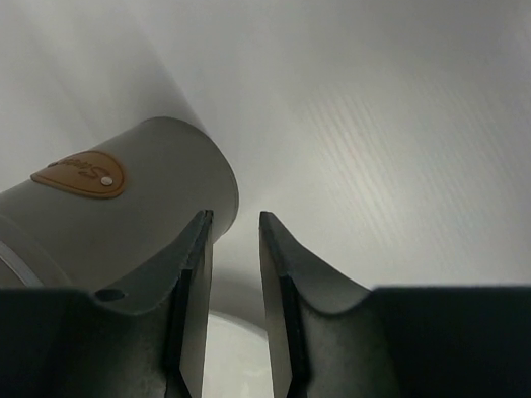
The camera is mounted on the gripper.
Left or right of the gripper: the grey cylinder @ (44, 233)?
left
